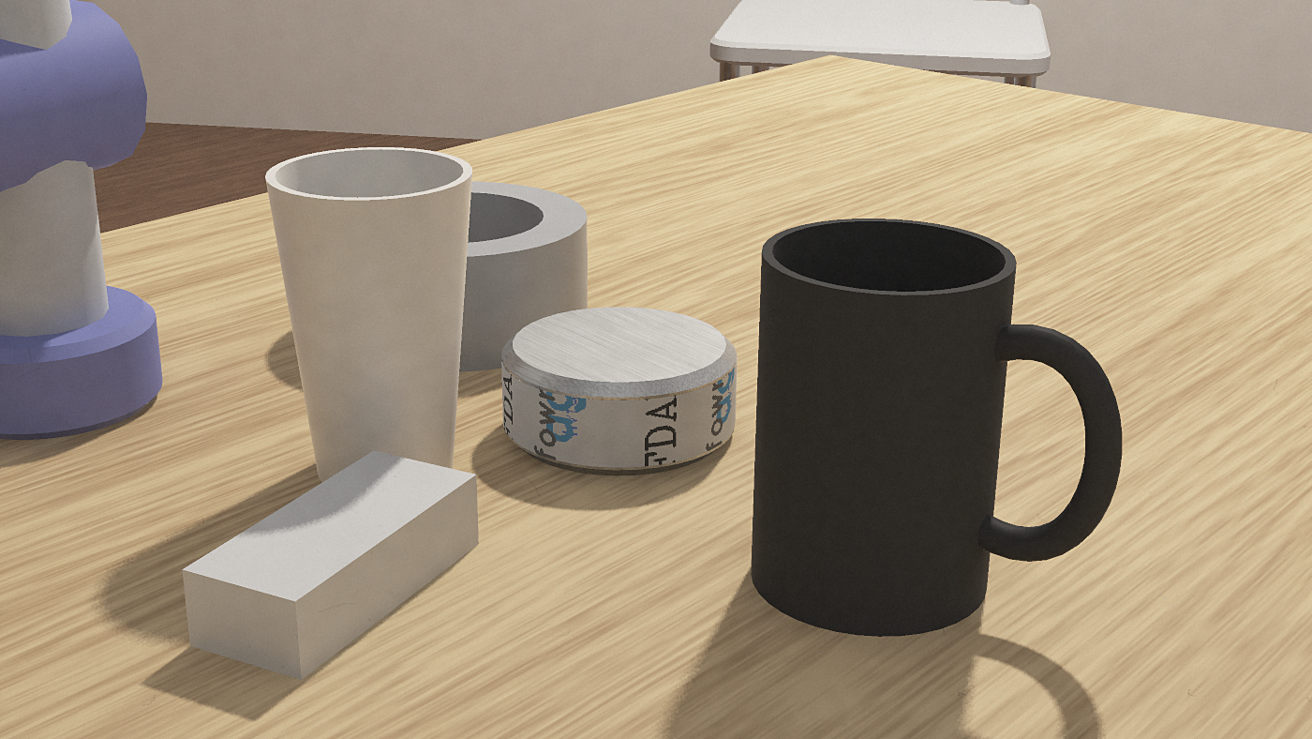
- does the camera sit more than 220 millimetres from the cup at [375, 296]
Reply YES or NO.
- YES
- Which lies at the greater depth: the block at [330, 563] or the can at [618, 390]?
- the can
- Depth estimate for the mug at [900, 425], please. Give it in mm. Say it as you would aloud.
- four hundred sixty-seven millimetres
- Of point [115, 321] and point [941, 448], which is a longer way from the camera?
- point [115, 321]
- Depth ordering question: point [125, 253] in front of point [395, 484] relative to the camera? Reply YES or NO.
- NO
